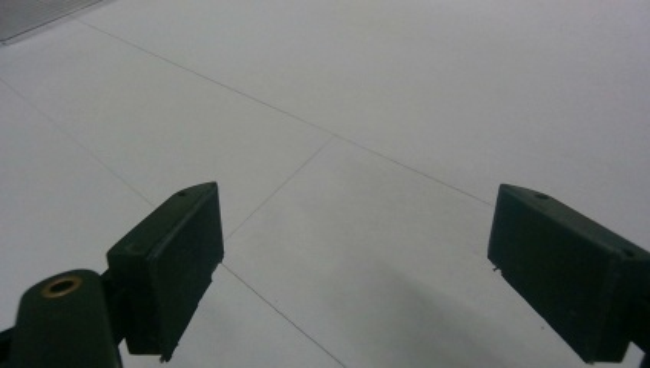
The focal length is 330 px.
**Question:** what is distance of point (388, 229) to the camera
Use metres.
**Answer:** 0.149 metres

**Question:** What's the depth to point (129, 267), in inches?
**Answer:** 2.5 inches

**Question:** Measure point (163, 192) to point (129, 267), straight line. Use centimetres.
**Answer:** 12.4 centimetres

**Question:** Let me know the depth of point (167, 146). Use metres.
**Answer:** 0.199 metres

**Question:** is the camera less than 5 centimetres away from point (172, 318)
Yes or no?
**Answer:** no

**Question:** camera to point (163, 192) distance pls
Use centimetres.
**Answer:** 17.6 centimetres

